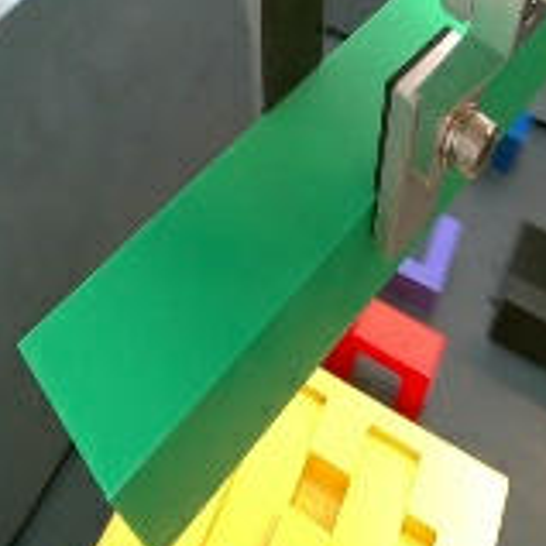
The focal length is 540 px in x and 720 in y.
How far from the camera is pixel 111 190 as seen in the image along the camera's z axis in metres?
0.467

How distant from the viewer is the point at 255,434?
0.499 ft

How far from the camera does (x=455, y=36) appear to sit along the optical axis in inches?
4.88

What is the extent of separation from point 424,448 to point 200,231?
27.8 centimetres

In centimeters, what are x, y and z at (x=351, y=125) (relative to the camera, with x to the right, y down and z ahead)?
(2.4, -3.3, 15.9)

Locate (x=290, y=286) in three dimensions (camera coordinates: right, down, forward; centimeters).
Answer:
(0.4, 0.3, 13.5)

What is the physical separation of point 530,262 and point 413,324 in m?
0.160

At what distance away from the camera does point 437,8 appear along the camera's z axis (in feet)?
0.597

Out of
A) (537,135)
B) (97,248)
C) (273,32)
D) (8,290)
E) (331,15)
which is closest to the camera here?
(273,32)

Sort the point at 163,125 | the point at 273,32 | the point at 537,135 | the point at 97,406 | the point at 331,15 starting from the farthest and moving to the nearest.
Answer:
the point at 331,15
the point at 537,135
the point at 163,125
the point at 273,32
the point at 97,406

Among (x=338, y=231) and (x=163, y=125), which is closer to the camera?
(x=338, y=231)

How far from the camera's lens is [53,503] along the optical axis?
41.7cm

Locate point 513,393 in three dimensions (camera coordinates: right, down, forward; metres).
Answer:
(0.205, 0.077, 0.445)

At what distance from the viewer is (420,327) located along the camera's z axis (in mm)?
399

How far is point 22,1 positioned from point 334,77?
35.8 centimetres

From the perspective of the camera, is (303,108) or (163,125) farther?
(163,125)

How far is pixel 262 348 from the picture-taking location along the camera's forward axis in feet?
0.440

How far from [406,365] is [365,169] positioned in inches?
10.14

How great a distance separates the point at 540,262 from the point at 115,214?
15.05 inches

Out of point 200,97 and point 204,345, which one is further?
point 200,97

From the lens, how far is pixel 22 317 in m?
0.414

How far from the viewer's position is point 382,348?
39.4cm
